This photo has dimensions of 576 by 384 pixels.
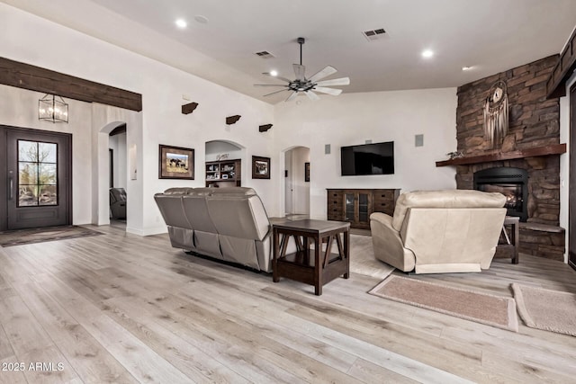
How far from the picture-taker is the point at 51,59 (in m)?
4.56

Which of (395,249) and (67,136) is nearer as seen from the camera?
(395,249)

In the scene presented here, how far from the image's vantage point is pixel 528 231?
4.24m

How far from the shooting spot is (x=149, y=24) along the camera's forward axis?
4.35 meters

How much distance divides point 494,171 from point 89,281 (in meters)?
6.46

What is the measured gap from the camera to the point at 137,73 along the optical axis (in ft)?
18.5

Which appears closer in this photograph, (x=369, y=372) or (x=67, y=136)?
(x=369, y=372)

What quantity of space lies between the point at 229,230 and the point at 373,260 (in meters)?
1.99

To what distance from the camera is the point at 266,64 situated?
18.3ft

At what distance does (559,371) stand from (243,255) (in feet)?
8.46

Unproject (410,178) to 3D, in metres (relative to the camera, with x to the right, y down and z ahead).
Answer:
(2.86, -0.31, 6.68)

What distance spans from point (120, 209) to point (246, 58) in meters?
5.84

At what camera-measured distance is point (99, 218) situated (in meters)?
7.36

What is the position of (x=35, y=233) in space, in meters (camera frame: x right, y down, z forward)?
(-5.34, 0.88, 6.06)

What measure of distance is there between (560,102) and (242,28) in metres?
4.83

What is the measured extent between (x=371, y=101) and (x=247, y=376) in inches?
272

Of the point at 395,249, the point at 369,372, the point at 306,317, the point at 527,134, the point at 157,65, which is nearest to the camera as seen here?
the point at 369,372

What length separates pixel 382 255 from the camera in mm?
3646

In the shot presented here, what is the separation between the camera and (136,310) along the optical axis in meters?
2.29

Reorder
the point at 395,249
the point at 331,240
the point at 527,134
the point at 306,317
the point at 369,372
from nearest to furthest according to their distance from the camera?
the point at 369,372 < the point at 306,317 < the point at 331,240 < the point at 395,249 < the point at 527,134

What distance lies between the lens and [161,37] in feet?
15.7

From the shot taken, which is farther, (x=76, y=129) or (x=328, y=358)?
(x=76, y=129)

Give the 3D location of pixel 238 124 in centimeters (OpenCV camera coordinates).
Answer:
(-135, -185, 786)
